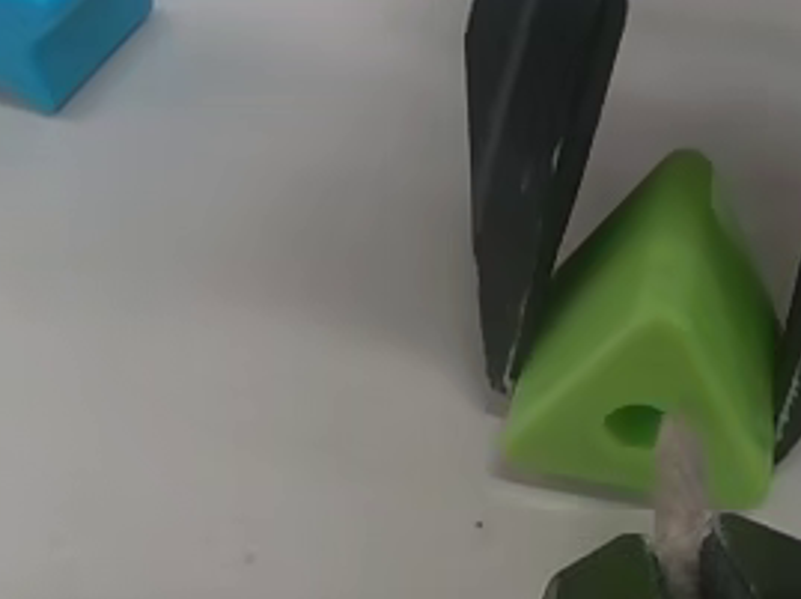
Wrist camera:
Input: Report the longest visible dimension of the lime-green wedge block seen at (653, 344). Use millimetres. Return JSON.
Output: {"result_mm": 43}
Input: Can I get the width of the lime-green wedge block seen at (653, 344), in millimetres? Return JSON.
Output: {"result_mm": 28}
